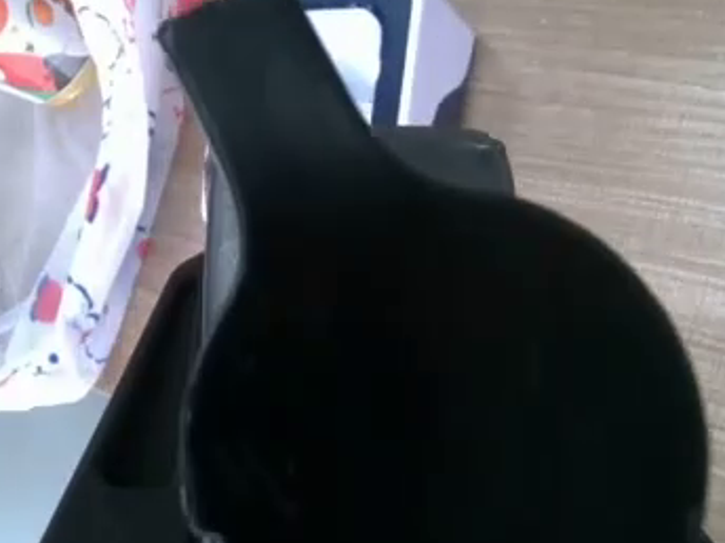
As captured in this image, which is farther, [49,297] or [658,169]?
[49,297]

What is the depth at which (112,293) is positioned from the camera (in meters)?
0.366

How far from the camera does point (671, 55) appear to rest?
0.939 feet

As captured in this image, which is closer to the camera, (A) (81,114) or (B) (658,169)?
(B) (658,169)

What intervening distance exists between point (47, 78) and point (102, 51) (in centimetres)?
7.5

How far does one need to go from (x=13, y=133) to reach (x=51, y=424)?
108.2 cm

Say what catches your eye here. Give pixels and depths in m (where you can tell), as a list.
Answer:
- scanner (365, 19): 0.267 m
- dark box (441, 419)

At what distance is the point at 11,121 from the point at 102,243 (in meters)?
0.167

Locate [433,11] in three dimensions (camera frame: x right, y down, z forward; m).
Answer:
(0.026, -0.097, 0.270)

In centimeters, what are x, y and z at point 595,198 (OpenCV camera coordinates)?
(9.1, -2.8, 28.9)

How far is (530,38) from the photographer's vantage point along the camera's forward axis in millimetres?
309

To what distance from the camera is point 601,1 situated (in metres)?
0.299

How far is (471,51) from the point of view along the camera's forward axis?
1.017ft

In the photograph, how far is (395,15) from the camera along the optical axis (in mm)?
263

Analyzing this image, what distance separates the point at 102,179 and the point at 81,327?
0.080 m

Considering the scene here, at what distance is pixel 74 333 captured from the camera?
350 millimetres

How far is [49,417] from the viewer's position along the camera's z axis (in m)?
1.349
